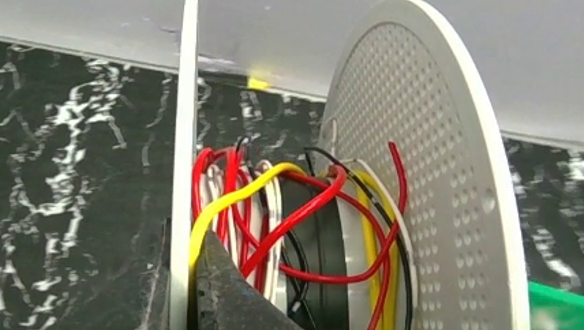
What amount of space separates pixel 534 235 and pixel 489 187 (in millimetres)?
609

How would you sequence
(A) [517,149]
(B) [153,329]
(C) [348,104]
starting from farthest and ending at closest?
(A) [517,149] > (C) [348,104] > (B) [153,329]

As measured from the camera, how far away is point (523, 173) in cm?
74.4

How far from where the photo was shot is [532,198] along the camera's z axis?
0.72 metres

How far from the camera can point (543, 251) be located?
26.76 inches

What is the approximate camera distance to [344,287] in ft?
0.59

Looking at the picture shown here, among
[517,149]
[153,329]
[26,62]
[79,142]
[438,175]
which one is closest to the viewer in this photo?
[153,329]

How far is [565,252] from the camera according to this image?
0.69 meters

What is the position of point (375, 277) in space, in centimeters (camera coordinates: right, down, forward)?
(2.3, 3.2, 17.5)

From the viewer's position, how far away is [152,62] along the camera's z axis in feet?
2.23

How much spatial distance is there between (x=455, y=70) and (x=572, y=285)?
592 mm

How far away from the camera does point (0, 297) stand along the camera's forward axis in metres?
0.47

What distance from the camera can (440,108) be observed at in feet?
0.51

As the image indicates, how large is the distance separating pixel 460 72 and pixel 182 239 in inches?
2.99

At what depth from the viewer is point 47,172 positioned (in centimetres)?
55.2

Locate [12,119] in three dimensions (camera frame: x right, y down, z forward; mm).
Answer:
(-289, -48, 576)

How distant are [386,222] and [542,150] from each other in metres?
0.66

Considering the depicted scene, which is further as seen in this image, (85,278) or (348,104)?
(85,278)

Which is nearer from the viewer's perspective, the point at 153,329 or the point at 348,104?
the point at 153,329

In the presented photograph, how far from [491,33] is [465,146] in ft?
1.93

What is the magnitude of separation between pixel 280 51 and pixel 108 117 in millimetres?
216

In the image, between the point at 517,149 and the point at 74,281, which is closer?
the point at 74,281

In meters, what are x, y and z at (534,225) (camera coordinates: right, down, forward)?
(0.261, 0.067, 0.698)
